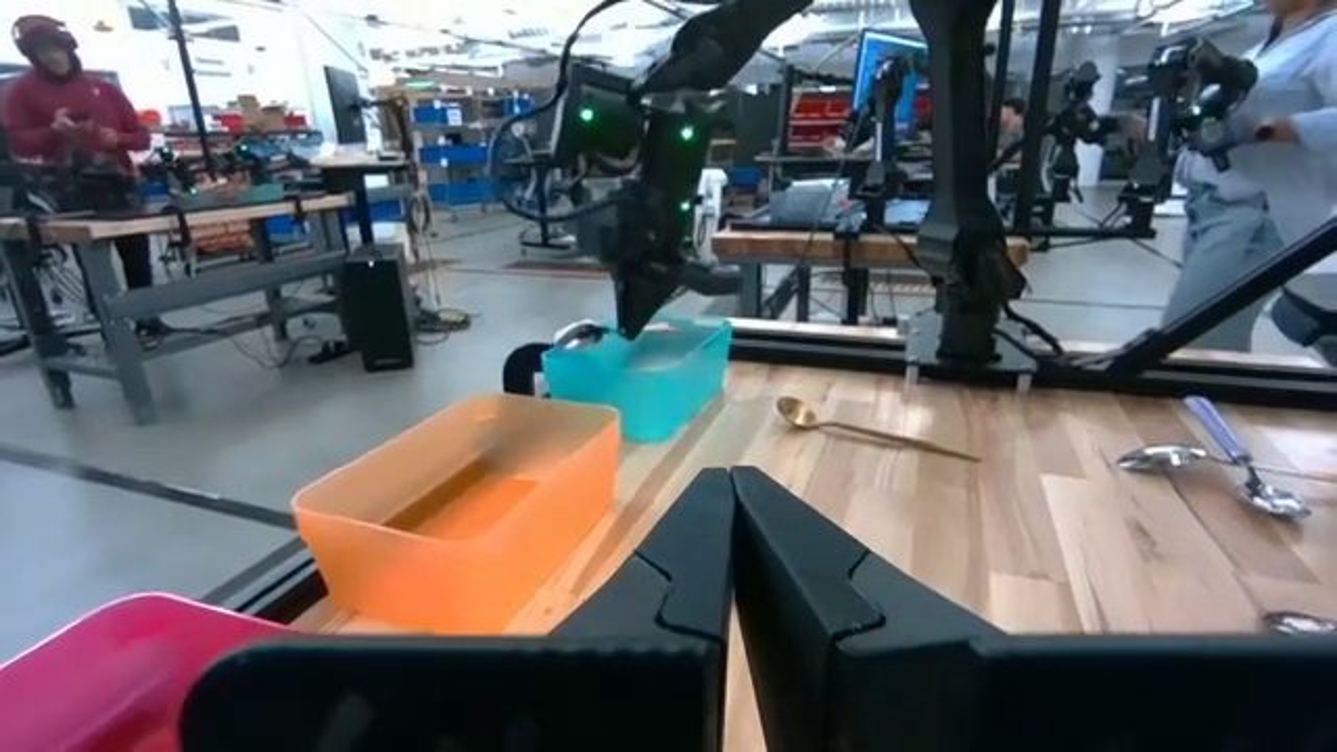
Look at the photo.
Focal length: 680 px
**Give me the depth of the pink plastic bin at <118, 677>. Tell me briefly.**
Approximately 28.6 cm.

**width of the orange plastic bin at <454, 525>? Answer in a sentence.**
I'd estimate 19.4 cm.

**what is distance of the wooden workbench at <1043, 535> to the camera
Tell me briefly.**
Roughly 43.4 cm.

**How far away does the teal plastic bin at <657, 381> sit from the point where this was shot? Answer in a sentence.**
I'd estimate 56.5 cm.

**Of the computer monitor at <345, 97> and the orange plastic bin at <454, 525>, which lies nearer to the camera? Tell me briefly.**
Going with the orange plastic bin.

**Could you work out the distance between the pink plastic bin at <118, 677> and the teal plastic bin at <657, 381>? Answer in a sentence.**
My estimate is 38.0 cm.

